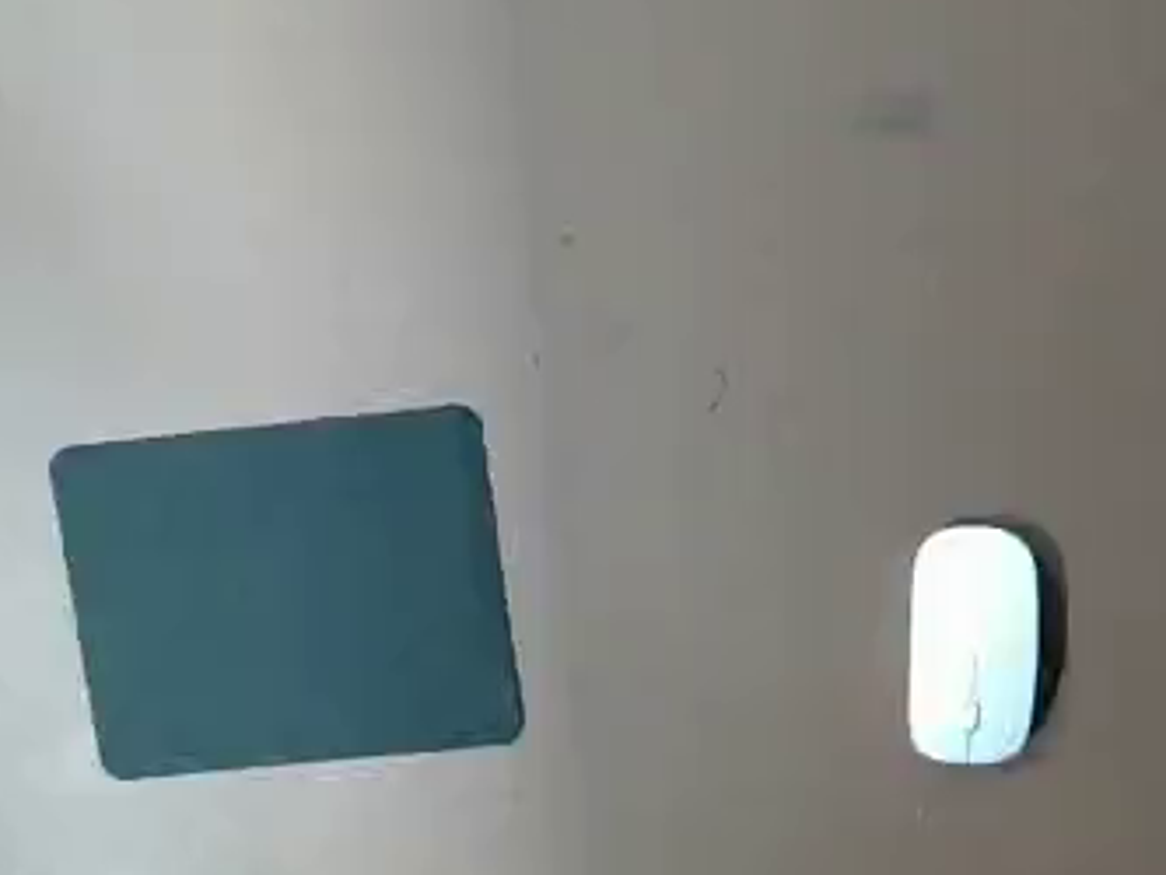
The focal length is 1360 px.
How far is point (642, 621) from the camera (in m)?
0.636
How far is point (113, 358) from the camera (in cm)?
63.0
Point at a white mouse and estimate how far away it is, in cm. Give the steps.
Position in the image: (975, 582)
Opposite edges: (971, 765), (980, 527)
Span in the image = sqrt((980 - 971)^2 + (765 - 527)^2) = 238 px
Actual span ≈ 10.9 cm
Depth = focal length * actual span / span in the image = 1360 * 10.9 / 238 = 62.3 cm
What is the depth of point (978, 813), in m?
0.642
